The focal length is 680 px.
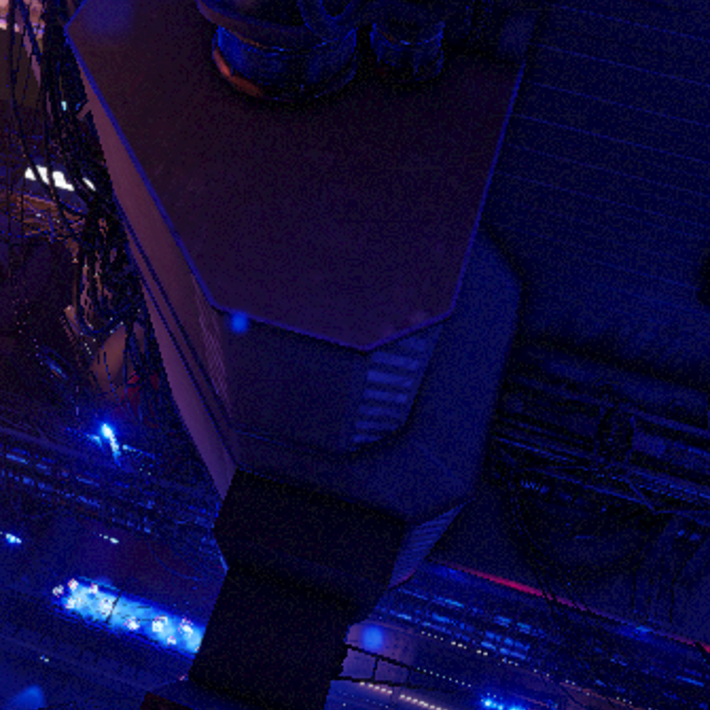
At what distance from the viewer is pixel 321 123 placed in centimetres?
889

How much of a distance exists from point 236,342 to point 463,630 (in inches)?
971

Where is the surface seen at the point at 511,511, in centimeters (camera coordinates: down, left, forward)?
(338, -324, 1422)

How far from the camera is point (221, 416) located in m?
10.5

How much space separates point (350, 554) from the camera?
10.5m

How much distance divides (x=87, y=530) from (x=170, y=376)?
34.7m

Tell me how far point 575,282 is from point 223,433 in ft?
23.1

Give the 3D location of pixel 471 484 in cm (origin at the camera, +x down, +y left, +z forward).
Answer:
(218, -187, 1109)

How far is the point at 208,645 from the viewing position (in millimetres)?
9898

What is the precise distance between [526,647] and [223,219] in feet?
86.3

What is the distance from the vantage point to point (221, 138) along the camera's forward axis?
8601 mm

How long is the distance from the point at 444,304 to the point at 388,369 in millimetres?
991

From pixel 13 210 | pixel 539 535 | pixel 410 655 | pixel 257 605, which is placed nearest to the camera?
pixel 257 605

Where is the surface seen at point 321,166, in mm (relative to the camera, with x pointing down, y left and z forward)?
(-2158, 451, 8507)

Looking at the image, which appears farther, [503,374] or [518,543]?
[518,543]

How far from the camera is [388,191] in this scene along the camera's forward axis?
840cm

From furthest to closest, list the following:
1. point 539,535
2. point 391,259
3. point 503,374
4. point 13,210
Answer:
point 13,210
point 539,535
point 503,374
point 391,259

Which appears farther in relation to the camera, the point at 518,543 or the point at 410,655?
the point at 410,655

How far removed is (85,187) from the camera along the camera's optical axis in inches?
653

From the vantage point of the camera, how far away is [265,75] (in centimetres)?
877

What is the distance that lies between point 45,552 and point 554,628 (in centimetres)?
3141

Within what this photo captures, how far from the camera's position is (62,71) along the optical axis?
13.8 m

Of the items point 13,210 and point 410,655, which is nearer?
point 410,655
